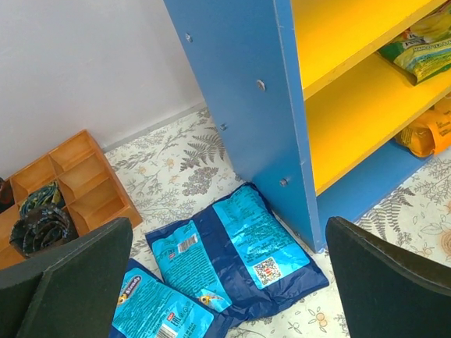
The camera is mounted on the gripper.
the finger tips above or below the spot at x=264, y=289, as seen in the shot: Above.
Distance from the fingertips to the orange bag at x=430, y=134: 418 mm.
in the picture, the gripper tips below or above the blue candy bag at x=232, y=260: Above.
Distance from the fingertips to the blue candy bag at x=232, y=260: 299 mm.
